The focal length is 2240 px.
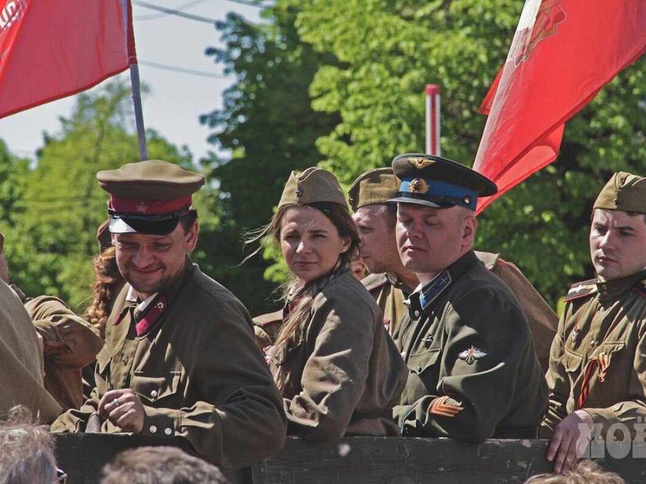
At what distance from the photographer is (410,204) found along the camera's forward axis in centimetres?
982

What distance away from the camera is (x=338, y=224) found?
9594 millimetres

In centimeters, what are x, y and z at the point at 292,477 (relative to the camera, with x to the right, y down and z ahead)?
(-11, 82, 779)

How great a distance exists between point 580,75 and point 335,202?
9.98ft

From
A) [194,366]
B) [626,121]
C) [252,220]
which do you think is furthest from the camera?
[252,220]

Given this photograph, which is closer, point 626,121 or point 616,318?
point 616,318

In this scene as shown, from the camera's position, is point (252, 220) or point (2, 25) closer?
point (2, 25)

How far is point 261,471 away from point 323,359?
0.67 m

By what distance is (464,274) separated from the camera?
31.3ft

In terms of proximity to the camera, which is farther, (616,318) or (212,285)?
(616,318)

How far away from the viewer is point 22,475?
498 cm

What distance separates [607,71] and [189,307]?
4835 millimetres

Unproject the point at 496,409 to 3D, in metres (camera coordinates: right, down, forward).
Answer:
(0.67, 0.65, 8.64)

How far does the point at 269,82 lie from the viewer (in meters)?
50.1

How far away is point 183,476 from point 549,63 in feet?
27.1

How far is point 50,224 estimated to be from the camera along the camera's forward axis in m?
76.1

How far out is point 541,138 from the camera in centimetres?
1229

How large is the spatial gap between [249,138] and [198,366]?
42276mm

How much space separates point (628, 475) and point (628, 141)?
24.2 metres

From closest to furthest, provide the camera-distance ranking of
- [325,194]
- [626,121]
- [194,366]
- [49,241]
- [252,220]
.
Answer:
[194,366] → [325,194] → [626,121] → [252,220] → [49,241]

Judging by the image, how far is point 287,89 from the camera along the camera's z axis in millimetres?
48437

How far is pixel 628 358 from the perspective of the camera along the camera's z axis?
1023 centimetres

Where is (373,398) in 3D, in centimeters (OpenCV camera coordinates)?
(19, 60, 859)
